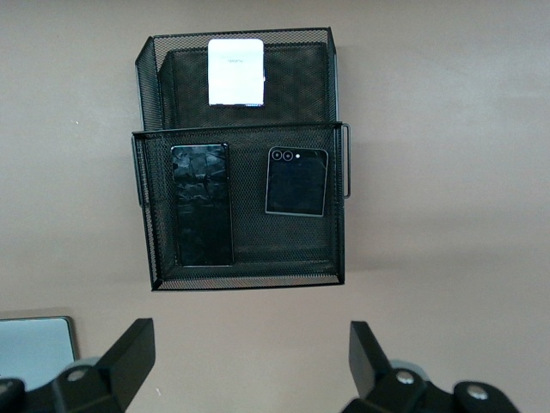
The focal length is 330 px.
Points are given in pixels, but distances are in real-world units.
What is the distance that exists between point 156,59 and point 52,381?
51.5cm

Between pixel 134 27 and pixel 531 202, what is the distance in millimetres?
700

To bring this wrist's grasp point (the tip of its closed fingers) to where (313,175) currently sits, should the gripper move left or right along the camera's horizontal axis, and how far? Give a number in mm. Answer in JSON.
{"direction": "right", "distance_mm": 54}

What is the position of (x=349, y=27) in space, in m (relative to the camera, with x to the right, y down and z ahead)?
(0.111, -0.277, 0.509)

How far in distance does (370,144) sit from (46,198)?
1.801 ft

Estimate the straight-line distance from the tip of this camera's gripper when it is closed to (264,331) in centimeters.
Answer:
45.7

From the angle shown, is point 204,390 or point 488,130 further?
point 204,390

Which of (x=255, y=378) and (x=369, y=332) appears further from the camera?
(x=255, y=378)

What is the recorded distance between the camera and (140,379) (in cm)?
13.5

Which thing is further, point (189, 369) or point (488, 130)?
point (189, 369)

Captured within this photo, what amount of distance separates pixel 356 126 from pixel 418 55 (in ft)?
0.47

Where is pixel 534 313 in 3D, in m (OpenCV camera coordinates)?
(0.451, 0.185, 0.577)

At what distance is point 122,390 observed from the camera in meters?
0.12

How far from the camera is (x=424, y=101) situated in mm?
524

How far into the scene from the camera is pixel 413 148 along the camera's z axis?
536 millimetres

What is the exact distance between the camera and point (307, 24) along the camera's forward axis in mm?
510

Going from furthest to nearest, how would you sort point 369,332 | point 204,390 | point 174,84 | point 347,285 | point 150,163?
point 204,390
point 347,285
point 174,84
point 150,163
point 369,332

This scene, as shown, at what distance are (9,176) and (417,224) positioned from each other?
69.0 cm

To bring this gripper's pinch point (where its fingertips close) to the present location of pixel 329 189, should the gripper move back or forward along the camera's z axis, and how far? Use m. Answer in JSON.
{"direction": "forward", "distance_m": 0.247}

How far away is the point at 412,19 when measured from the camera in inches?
19.88

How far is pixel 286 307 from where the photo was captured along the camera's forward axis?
583 mm

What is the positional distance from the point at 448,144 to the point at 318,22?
0.28m

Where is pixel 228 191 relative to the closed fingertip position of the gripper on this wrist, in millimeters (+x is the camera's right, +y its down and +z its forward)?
(-52, -81, 260)

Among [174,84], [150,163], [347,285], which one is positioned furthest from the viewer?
[347,285]

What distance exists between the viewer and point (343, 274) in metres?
0.42

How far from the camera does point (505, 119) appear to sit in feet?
1.73

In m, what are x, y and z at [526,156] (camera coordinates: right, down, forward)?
(0.404, -0.084, 0.534)
